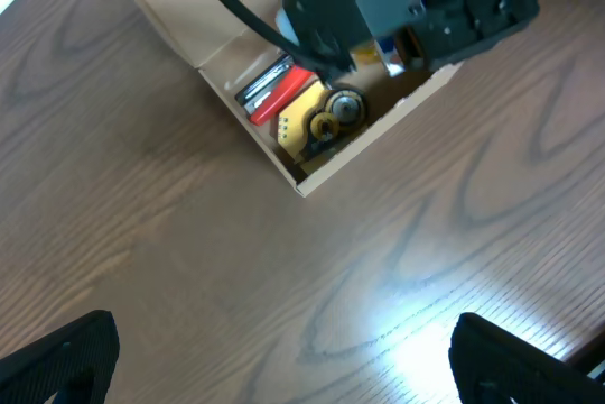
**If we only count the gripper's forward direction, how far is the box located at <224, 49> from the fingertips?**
About 10.6in.

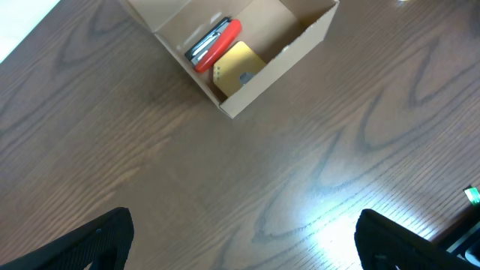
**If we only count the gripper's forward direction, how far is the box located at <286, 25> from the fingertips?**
About 14.3in.

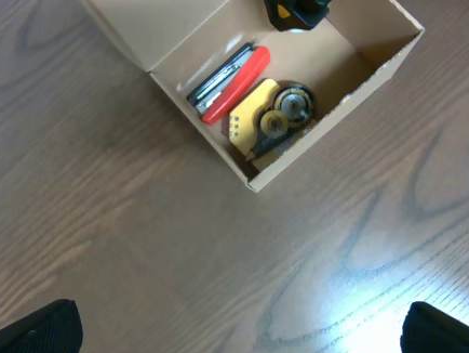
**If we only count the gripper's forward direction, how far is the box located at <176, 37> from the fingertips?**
About 10.5in.

